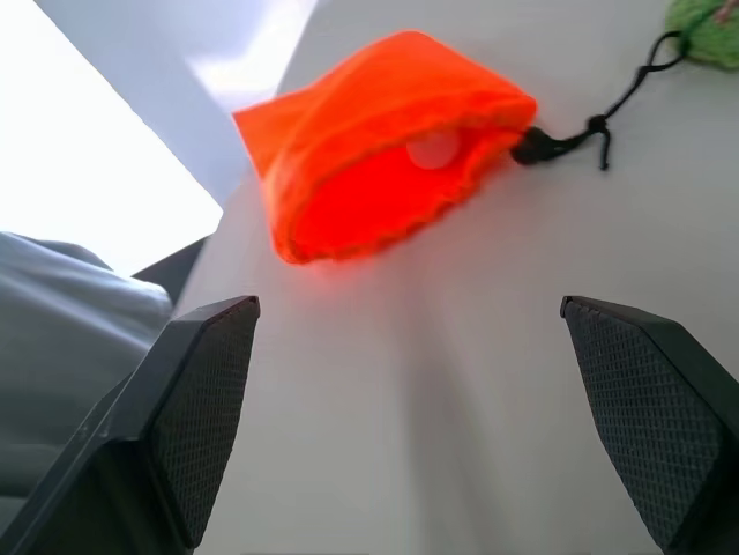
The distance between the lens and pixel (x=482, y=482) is 5.2 in.
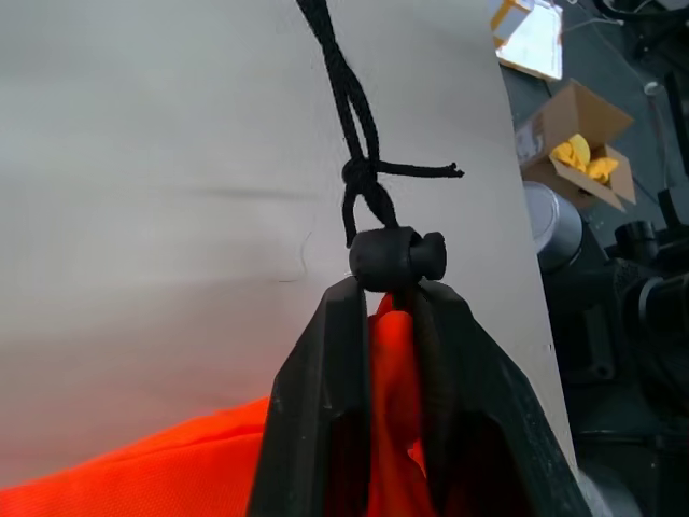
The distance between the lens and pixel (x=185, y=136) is 5.4 in.
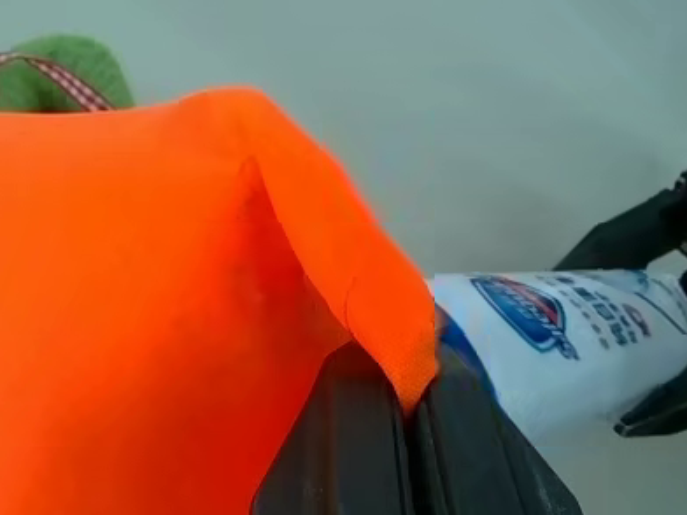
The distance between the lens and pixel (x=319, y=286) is 3.3 in.
